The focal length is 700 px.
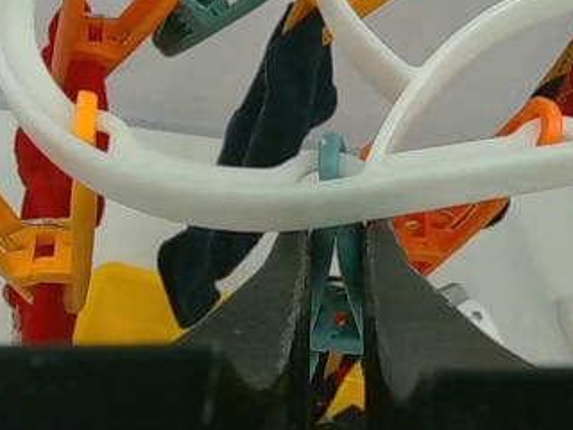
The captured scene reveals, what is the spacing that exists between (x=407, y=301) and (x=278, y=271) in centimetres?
2.3

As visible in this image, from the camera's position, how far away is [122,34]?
0.19 meters

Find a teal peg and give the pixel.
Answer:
(333, 321)

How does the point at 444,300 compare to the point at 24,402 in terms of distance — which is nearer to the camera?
the point at 24,402

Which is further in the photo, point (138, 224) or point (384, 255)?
point (138, 224)

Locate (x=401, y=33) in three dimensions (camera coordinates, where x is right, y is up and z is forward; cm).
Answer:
(12.6, 19.7, 73.9)

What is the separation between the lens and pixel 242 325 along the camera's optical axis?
0.09 m

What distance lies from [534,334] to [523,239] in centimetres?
12.8

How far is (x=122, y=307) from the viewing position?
59.0 centimetres

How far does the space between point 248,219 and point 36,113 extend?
0.149ft

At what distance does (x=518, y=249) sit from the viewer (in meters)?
0.80

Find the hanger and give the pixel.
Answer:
[480,172]

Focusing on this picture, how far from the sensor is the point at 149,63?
704 millimetres

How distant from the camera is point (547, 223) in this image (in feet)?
2.78

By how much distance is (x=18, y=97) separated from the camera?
0.14 metres

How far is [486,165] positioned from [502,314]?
0.65m

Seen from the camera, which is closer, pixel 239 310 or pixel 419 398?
pixel 419 398

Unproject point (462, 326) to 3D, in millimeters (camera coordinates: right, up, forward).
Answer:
(22, -14, 86)

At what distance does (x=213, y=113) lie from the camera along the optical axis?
30.19 inches
